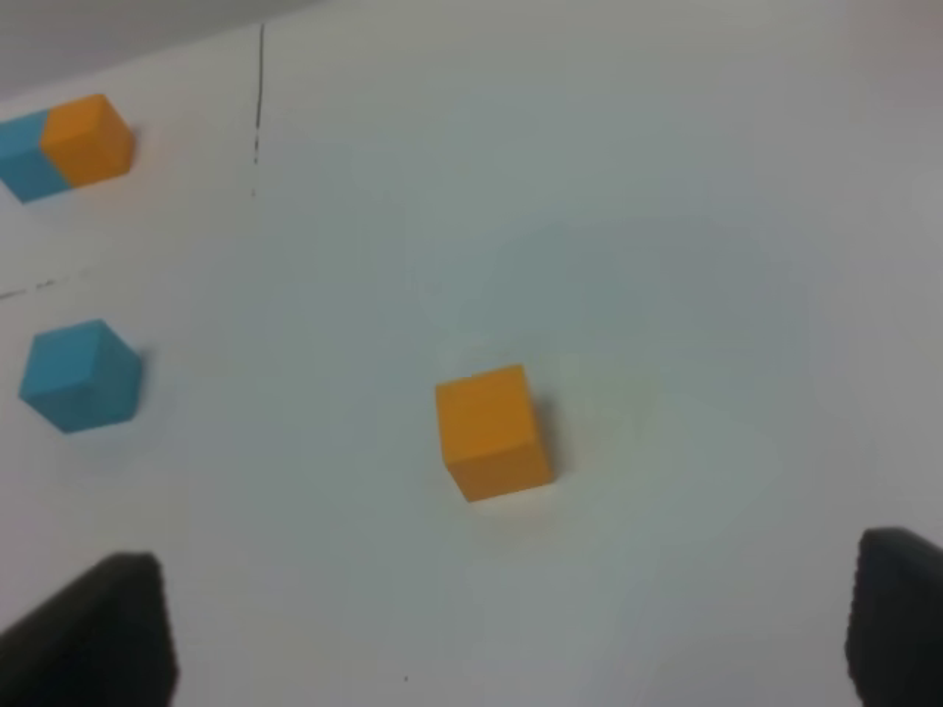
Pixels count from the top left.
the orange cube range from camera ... 32.3 centimetres
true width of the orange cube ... 3.7 centimetres
